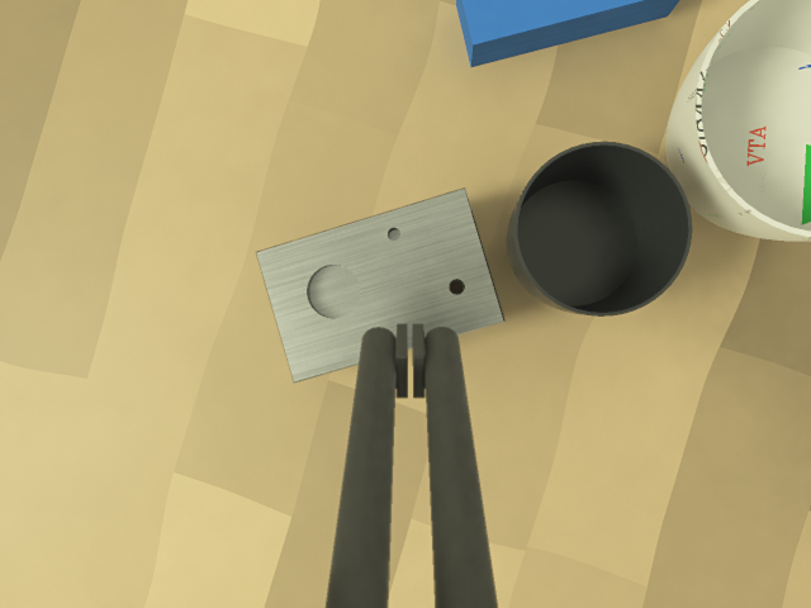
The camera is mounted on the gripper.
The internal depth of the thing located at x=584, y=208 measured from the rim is 0.042 meters.
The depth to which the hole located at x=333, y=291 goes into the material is 0.004 meters.
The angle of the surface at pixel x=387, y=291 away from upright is 90°.
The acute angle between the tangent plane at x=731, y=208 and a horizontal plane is 88°.
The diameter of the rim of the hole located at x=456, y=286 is 0.005 meters.
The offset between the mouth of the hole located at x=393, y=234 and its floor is 0.006 meters.
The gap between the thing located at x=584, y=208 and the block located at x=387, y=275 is 0.008 meters.
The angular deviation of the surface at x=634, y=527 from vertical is 90°.
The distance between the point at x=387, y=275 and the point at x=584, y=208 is 0.075 meters.
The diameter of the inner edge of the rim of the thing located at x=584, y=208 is 0.047 meters.
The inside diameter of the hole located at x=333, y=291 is 0.017 meters.
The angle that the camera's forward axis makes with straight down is 4°.
